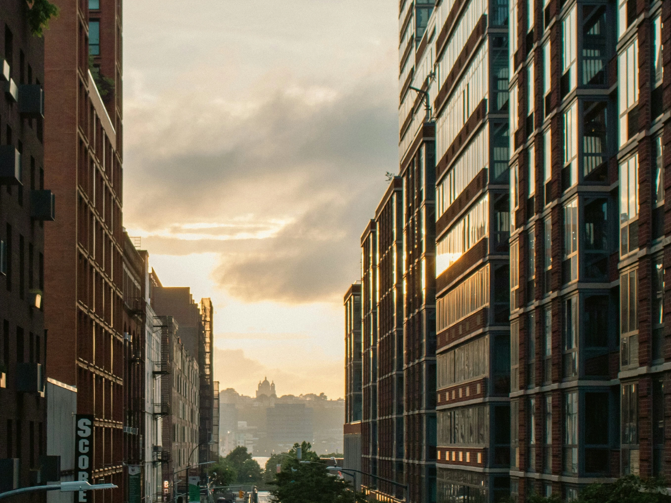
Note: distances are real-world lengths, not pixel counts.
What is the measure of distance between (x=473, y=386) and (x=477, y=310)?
3.82 meters

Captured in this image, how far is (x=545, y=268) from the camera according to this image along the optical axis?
50544 millimetres

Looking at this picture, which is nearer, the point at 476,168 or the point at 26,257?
the point at 26,257

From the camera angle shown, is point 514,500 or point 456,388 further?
point 456,388

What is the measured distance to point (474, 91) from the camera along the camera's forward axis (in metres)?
69.6

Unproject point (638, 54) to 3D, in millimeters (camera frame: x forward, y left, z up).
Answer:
(38375, -8363, 5451)

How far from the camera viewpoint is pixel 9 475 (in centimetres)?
4504

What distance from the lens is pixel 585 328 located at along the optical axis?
44980 mm

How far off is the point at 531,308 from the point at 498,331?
489 inches

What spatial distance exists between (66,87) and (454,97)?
74.2 feet

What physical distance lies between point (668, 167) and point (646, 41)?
4.18 metres

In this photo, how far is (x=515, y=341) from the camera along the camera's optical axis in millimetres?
54993

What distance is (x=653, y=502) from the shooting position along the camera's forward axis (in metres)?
27.1

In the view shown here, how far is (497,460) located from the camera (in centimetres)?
6200

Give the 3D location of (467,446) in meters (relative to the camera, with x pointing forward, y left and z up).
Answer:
(68.92, -6.73, -10.03)

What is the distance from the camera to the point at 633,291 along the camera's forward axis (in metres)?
38.6

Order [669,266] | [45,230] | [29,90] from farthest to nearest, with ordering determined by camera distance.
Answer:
[45,230] → [29,90] → [669,266]

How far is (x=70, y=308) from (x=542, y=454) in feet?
91.4

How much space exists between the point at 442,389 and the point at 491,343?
15.1 meters

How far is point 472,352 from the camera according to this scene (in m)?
69.0

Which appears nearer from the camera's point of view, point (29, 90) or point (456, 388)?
point (29, 90)

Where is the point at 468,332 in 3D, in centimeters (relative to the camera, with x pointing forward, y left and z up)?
(7018, -686, -425)

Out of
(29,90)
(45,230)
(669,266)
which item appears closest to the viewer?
(669,266)
